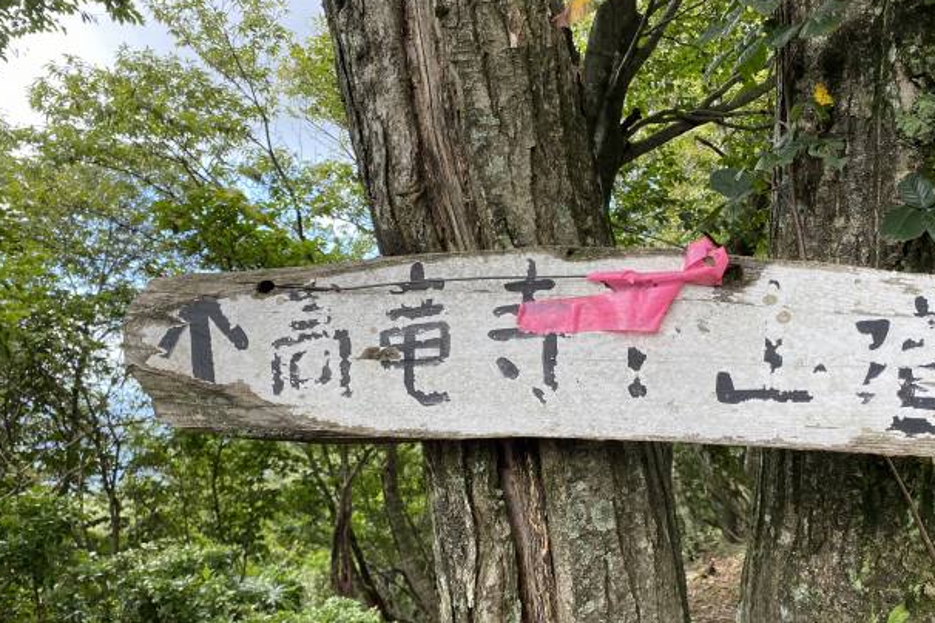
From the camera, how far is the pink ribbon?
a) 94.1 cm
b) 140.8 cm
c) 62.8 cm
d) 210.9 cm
c

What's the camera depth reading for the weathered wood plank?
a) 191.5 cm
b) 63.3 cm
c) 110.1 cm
b

